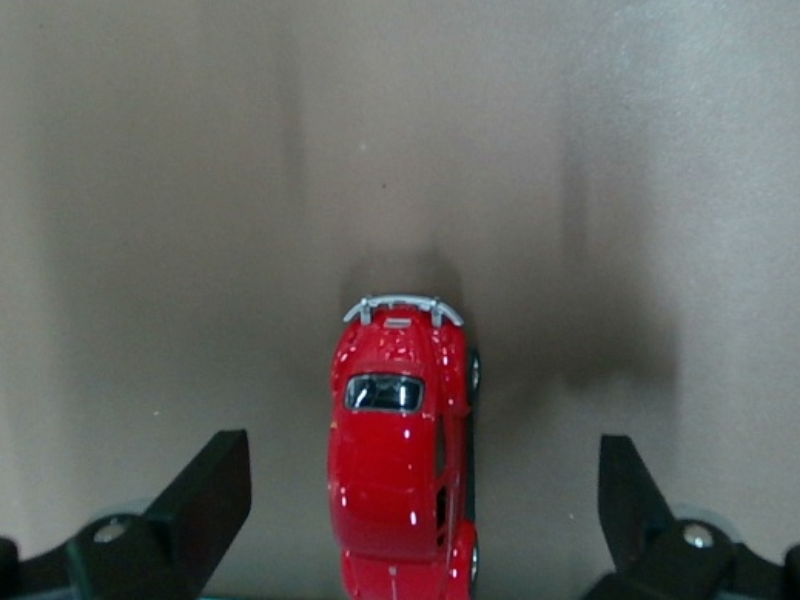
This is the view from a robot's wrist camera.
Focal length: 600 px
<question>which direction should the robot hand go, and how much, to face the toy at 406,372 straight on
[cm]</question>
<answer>left by 0.6, then up by 2.1</answer>
